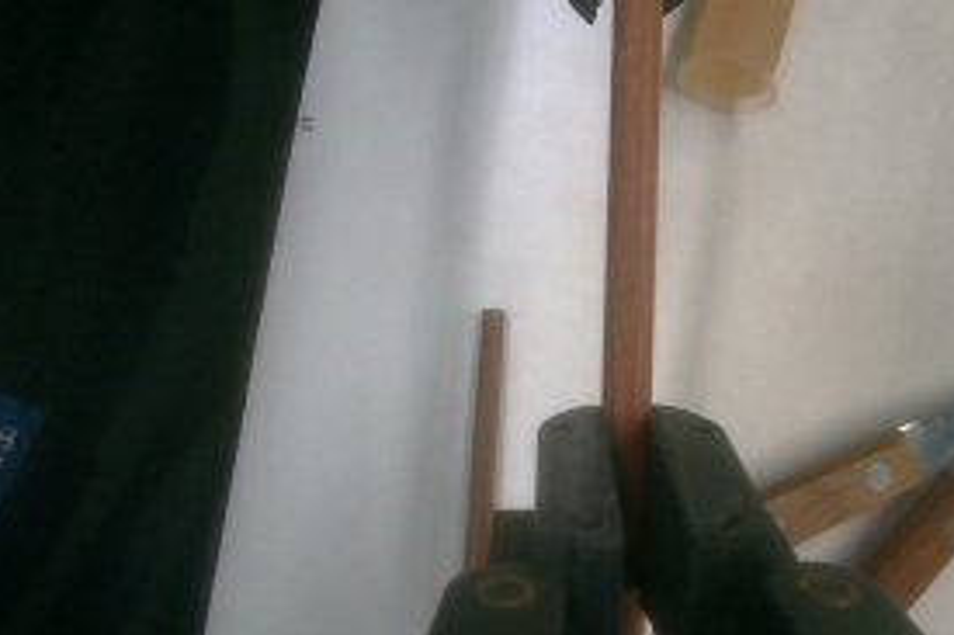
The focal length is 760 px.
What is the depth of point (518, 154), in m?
0.158
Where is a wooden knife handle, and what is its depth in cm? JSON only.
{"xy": [869, 477], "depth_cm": 16.1}
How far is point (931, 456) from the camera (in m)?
0.166
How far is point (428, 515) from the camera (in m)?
0.158
